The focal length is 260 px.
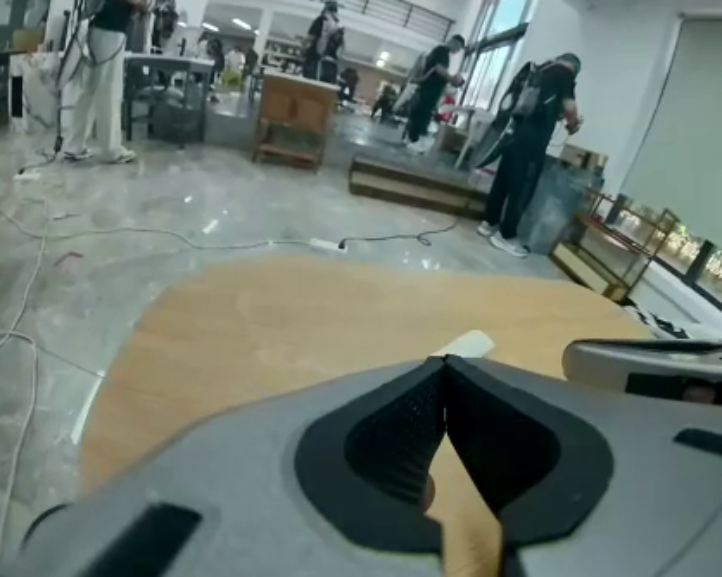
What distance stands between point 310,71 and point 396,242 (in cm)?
270.1

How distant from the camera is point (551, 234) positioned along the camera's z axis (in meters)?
1.64

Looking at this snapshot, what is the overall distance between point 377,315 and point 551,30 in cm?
398.0

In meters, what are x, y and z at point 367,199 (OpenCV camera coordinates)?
(0.028, -0.681, 1.962)

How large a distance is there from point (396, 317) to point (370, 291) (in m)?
0.06

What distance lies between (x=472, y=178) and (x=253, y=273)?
8.567 ft

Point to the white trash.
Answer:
(465,344)

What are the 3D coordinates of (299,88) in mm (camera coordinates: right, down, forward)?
(-567, -1486, 1697)

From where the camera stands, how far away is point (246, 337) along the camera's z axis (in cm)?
31.2

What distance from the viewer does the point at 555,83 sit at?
0.99 m

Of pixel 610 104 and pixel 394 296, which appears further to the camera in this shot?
pixel 610 104

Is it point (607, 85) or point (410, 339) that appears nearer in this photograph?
point (410, 339)

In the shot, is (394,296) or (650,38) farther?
(650,38)

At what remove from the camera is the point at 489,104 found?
3401mm

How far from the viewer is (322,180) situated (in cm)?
207.5

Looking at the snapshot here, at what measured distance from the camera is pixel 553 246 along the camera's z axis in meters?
1.71

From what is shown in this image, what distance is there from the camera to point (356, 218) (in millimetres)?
1655

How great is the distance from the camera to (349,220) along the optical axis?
162.1cm
